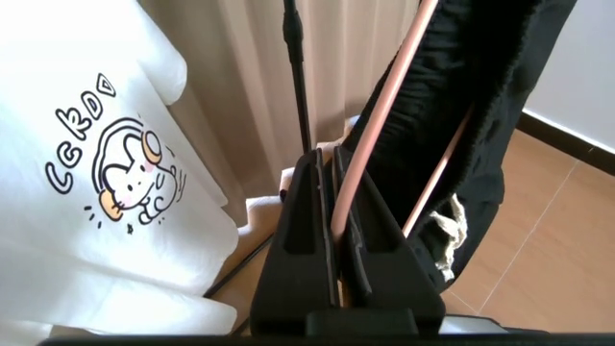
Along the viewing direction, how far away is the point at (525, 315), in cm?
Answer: 98.1 centimetres.
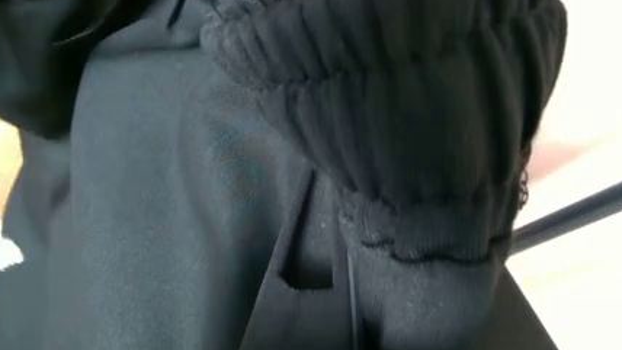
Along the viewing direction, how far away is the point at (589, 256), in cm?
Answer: 59.0 centimetres.
